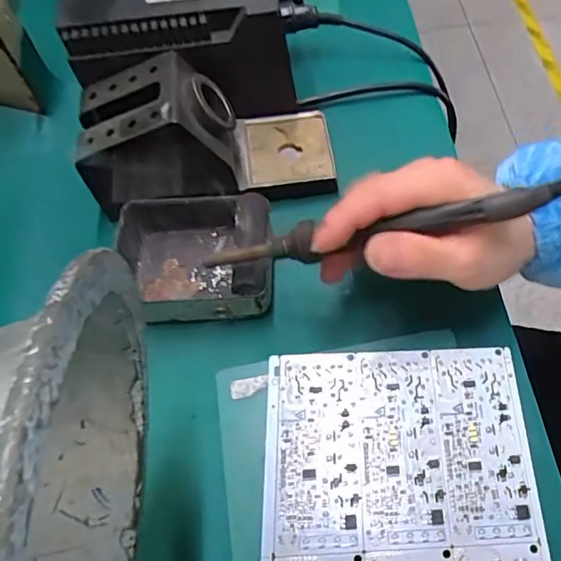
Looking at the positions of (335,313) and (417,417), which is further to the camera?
(335,313)

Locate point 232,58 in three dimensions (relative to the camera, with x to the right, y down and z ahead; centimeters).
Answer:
(-3.0, -15.7, 41.1)

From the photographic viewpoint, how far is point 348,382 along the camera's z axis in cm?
27.4

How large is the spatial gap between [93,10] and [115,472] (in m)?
0.291

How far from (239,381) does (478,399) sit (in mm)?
137

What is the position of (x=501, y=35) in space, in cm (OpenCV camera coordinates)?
(72.3, -78.4, 167.7)

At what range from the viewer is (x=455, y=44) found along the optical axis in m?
1.691

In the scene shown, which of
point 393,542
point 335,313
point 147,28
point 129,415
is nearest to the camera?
point 393,542

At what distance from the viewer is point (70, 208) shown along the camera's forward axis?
0.405 meters

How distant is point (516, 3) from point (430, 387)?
1945mm

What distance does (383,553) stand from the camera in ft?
0.729

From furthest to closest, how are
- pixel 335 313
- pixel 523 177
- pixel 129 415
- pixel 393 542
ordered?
1. pixel 335 313
2. pixel 523 177
3. pixel 129 415
4. pixel 393 542

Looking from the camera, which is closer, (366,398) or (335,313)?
(366,398)

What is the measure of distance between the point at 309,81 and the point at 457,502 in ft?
1.194

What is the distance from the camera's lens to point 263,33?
0.405 meters

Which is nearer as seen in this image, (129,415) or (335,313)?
(129,415)

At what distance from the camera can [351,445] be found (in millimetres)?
254

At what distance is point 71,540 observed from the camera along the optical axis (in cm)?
22.9

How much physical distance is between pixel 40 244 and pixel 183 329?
13.5 cm

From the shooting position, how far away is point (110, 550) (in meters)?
0.235

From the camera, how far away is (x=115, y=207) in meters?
0.384

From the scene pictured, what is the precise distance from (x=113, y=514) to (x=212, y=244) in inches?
7.41

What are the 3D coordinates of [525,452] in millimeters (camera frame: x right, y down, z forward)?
(126, 88, 237)
